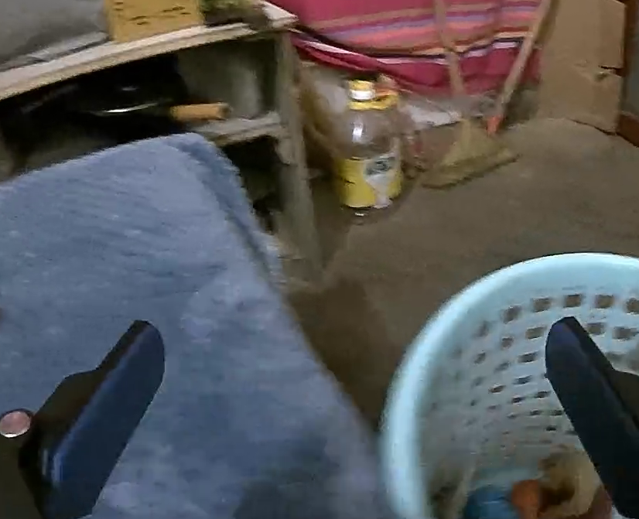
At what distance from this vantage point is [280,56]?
2.380ft

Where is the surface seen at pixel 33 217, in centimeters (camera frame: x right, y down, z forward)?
(-24.4, -2.7, 35.4)

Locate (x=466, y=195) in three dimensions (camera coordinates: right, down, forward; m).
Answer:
(0.387, -0.165, 1.210)

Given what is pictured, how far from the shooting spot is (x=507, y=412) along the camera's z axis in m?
0.34

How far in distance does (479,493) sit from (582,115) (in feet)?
5.06

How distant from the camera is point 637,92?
124.5 centimetres

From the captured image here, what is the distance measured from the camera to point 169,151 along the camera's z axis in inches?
17.15

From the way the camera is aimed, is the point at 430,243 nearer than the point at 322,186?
Yes

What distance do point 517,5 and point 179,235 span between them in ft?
4.58

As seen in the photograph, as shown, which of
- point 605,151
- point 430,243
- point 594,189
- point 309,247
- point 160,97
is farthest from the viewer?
point 605,151

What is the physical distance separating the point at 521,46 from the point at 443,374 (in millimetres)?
1424

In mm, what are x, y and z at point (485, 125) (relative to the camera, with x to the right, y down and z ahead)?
(516, -409, 1383)

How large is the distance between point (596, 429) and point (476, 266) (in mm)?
976

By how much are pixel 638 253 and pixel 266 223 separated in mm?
893

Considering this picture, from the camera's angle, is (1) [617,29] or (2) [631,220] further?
(1) [617,29]

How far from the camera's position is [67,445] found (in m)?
0.07

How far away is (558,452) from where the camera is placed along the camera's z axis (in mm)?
337

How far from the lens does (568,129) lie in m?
1.45

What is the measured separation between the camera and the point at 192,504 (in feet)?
0.59

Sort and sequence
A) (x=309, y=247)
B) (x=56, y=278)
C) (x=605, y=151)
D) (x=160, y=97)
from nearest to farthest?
(x=56, y=278), (x=160, y=97), (x=309, y=247), (x=605, y=151)

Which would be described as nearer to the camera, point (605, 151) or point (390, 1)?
point (390, 1)

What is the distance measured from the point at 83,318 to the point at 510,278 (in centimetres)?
25.5

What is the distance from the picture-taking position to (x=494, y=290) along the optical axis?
25.7cm
